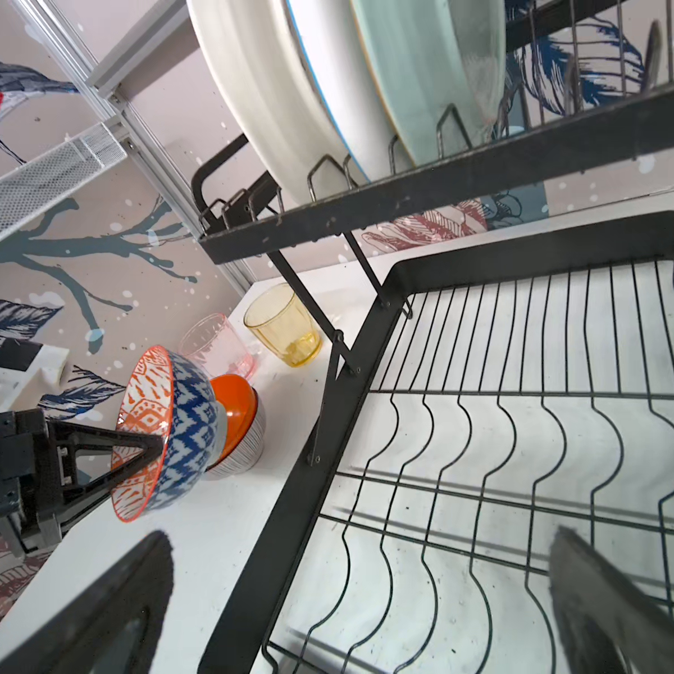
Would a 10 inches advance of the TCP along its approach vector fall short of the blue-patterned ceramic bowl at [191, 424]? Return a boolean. False
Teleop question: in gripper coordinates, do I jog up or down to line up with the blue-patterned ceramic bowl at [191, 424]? Down.
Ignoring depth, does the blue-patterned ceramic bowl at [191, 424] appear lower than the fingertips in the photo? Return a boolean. False.
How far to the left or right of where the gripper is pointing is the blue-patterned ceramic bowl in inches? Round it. Left: 5 inches.
